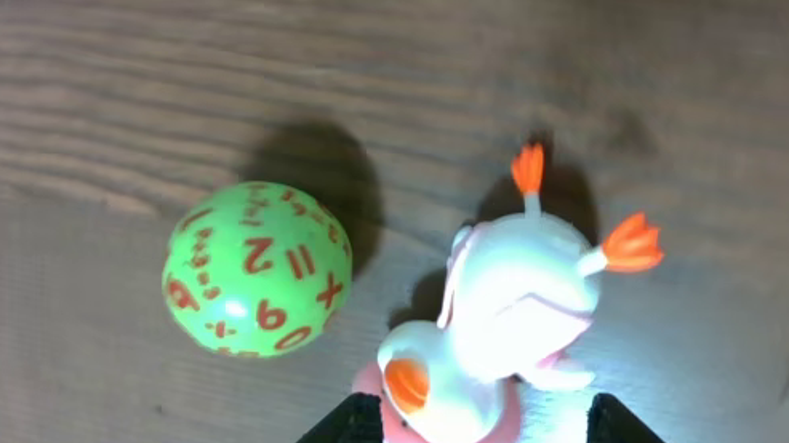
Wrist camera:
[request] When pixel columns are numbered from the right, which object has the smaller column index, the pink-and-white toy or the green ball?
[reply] The pink-and-white toy.
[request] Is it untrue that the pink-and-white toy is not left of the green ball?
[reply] No.
